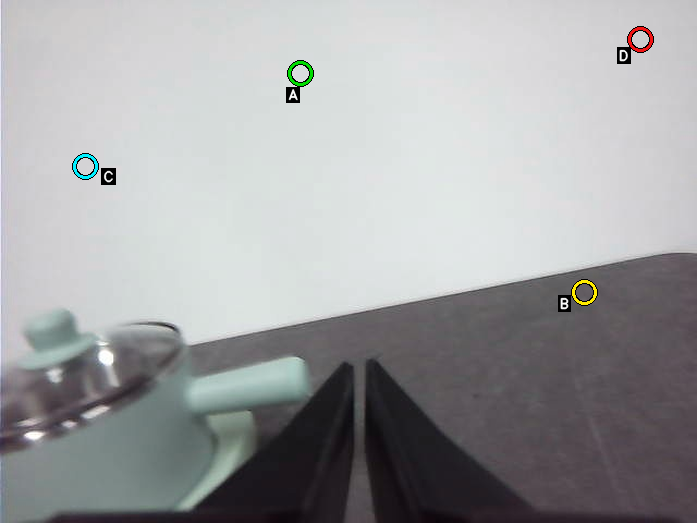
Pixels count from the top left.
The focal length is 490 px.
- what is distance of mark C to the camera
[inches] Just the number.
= 28.2
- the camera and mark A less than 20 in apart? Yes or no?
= No
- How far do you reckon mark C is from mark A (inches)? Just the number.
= 13.4
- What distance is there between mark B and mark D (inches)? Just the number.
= 13.5
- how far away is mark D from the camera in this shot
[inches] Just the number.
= 25.5
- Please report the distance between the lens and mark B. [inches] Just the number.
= 26.1
